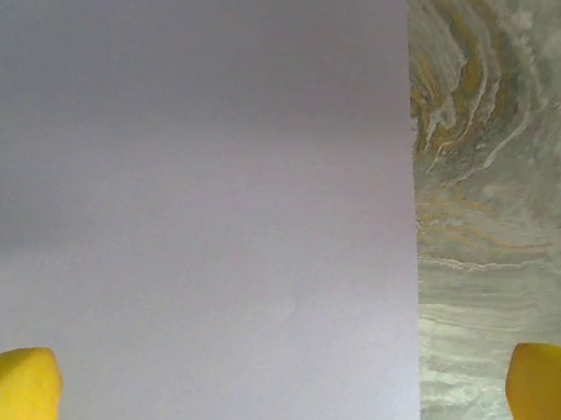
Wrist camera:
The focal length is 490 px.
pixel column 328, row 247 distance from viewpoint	13.8 cm.
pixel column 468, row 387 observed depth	17.8 cm.
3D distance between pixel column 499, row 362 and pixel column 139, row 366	12.6 cm.
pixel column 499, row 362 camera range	17.7 cm.
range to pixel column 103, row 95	10.6 cm.
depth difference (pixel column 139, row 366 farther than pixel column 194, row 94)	2.5 cm.
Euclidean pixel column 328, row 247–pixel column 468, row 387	8.6 cm.
